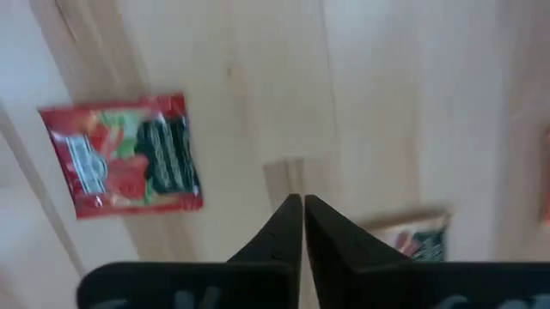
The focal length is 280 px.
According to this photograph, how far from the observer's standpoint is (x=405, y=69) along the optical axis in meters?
0.140

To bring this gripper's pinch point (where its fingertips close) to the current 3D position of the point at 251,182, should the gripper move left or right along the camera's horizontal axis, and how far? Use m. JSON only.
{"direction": "left", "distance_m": 0.025}

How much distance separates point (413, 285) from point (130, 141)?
0.486 ft

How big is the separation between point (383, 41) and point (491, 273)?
0.125m

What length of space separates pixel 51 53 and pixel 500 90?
0.228 m

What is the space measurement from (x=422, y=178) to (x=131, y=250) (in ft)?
0.602

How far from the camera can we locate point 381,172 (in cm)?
15.9

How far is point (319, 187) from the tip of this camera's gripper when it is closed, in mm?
55

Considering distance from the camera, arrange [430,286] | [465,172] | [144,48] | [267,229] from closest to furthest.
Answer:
[430,286], [267,229], [144,48], [465,172]

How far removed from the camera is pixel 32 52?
136 millimetres

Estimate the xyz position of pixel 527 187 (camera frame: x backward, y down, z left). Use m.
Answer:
(-0.163, 0.019, -0.148)

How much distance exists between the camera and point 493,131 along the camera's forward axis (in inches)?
5.95

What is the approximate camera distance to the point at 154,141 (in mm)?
148

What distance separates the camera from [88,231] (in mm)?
171

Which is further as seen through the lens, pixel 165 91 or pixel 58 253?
pixel 58 253

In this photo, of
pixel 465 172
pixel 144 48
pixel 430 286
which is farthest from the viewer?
pixel 465 172

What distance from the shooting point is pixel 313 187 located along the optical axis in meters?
0.162

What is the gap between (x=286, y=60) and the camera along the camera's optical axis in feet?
0.453

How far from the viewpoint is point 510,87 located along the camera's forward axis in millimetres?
143

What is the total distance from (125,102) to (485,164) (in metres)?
0.201

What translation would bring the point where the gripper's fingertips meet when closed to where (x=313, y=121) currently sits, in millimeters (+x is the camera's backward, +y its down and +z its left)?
(-40, -37, -9)

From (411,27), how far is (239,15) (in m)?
0.083

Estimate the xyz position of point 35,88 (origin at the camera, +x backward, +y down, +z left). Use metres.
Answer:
(-0.142, -0.034, 0.123)

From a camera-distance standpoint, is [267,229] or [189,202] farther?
[189,202]

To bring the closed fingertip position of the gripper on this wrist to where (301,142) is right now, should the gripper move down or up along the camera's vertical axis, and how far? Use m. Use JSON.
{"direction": "up", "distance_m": 0.026}

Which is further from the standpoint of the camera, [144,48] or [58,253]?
[58,253]

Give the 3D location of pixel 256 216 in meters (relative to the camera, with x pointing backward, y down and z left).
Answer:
(-0.169, 0.037, 0.012)
